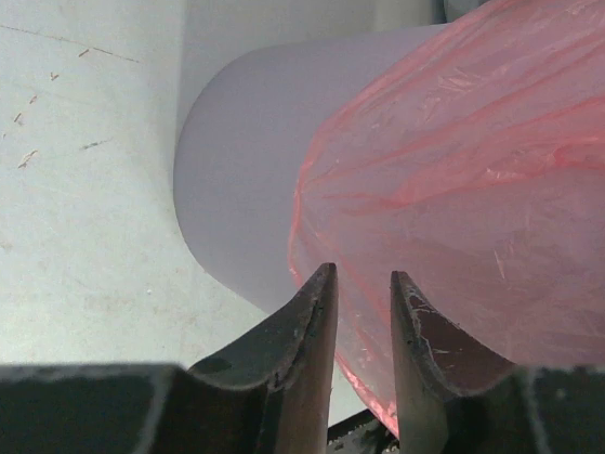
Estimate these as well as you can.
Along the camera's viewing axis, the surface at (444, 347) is 8 cm out.
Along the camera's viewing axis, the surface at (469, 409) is 4 cm out.
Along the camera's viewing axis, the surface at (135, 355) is 32 cm out.
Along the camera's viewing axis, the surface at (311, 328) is 10 cm out.
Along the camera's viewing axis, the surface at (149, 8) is 27 cm out.
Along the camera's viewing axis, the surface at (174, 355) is 34 cm out.
